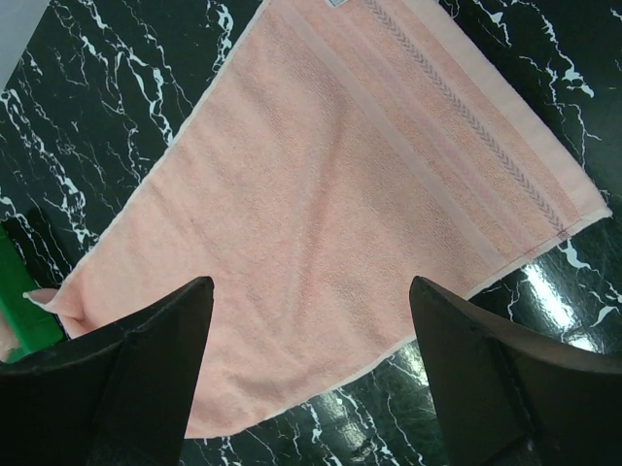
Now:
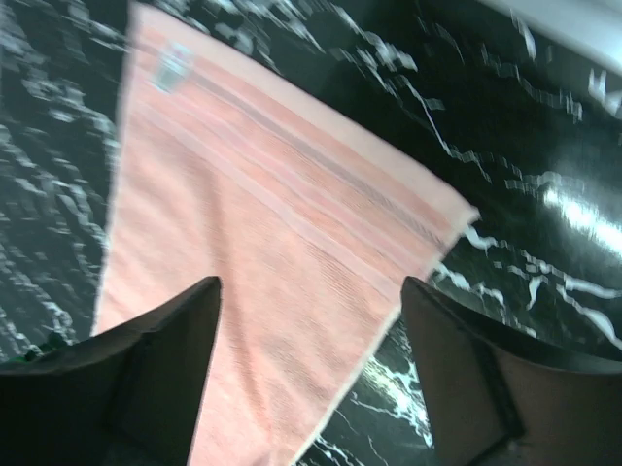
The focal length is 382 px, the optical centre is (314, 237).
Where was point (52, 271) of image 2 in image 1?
[83, 146]
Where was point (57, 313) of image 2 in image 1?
[71, 191]
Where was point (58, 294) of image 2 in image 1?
[80, 172]
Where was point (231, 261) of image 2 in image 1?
[330, 194]
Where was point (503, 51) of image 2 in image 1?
out of view
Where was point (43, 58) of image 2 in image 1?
out of view
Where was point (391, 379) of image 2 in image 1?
hidden
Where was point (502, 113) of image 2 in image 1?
out of view
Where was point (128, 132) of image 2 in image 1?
[258, 28]
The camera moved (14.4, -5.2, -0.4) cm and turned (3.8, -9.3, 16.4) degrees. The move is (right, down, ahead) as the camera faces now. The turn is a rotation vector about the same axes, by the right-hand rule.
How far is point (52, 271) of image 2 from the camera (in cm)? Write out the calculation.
Same point in image 1: (83, 146)
Lens distortion: small
Without the rotation = (83, 146) rotated by (-3.8, 9.3, -16.4) degrees = (151, 233)
Shift in x = 151 - 52 = 99 px
Pixels from centre = 151 - 314 = -163 px
Depth = (focal length × move right - pixels from centre × move ahead) / shift = (382 × 14.4 - (-163) × (-0.4)) / 99 = (5500.8 - 65.2) / 99 = 5435.6 / 99 = 54.9 cm
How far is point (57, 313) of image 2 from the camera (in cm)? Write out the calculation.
Same point in image 1: (71, 191)
Lens distortion: small
Without the rotation = (71, 191) rotated by (-3.8, 9.3, -16.4) degrees = (151, 275)
Shift in x = 151 - 57 = 94 px
Pixels from centre = 151 - 314 = -163 px
Depth = (focal length × move right - pixels from centre × move ahead) / shift = (382 × 14.4 - (-163) × (-0.4)) / 94 = (5500.8 - 65.2) / 94 = 5435.6 / 94 = 57.8 cm
